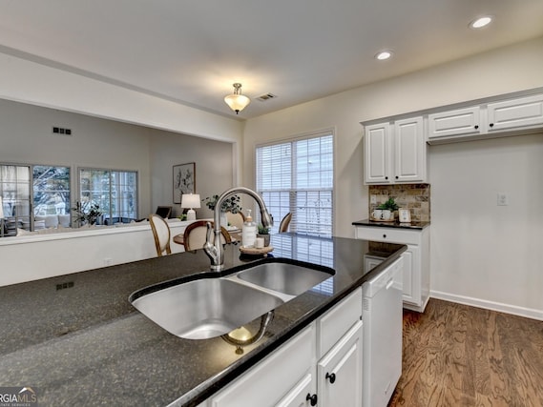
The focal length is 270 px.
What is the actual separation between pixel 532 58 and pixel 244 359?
12.2ft

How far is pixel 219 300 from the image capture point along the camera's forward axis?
125 centimetres

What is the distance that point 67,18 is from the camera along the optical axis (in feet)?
7.90

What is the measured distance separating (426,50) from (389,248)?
7.77 feet

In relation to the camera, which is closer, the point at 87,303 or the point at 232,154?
the point at 87,303

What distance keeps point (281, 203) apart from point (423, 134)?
248cm

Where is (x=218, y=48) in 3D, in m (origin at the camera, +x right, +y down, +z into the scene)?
(-0.55, -1.61, 2.85)

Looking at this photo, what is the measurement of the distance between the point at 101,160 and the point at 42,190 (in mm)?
1351

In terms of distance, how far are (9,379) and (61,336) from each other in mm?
176

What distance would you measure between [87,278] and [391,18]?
9.54ft

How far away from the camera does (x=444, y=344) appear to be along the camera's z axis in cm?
223

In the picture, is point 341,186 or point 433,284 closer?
point 433,284

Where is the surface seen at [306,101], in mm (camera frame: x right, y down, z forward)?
(573, -1629, 4324)

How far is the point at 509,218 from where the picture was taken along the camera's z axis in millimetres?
2744

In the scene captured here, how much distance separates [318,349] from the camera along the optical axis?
3.10 feet

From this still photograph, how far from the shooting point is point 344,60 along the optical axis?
120 inches

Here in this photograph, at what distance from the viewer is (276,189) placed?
4.81 metres

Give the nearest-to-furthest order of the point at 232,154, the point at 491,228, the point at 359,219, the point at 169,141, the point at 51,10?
the point at 51,10 → the point at 491,228 → the point at 359,219 → the point at 232,154 → the point at 169,141

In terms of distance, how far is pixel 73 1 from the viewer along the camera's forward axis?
7.20 feet

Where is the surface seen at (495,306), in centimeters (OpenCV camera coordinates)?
(241, 111, 282)

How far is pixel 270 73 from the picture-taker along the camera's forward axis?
3.41 meters

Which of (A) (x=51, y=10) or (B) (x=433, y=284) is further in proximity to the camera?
(B) (x=433, y=284)

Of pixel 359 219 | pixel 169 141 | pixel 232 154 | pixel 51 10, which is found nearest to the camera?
pixel 51 10
